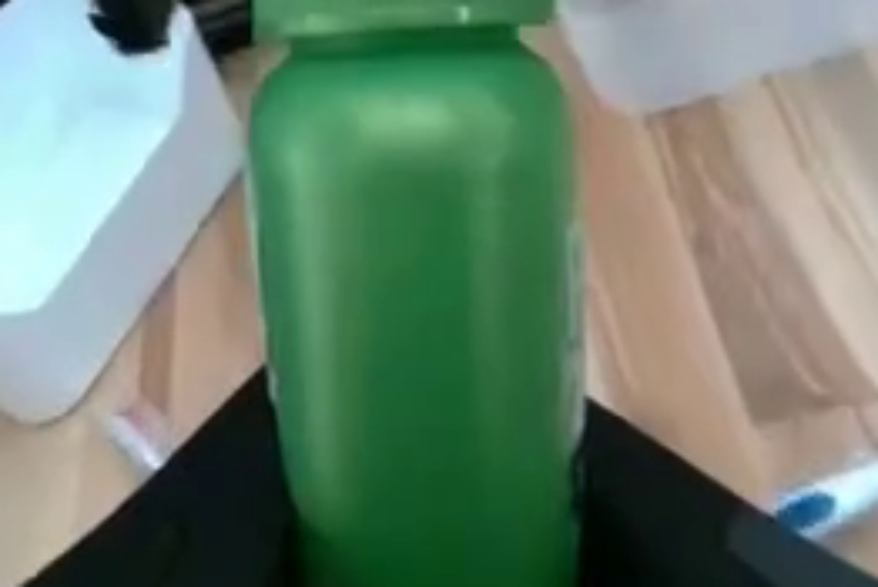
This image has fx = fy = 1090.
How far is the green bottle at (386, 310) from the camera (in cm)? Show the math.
True size ≈ 2.2 cm
Endpoints: (265, 316), (577, 303)
Size in pixels = sqrt((577 - 265)^2 + (316 - 303)^2) = 312 px
Distance from the camera = focal length * true size / size in pixels = 1090 * 2.2 / 312 = 7.7 cm
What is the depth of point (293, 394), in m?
0.076
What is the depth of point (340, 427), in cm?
7.4
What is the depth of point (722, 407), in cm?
36.9
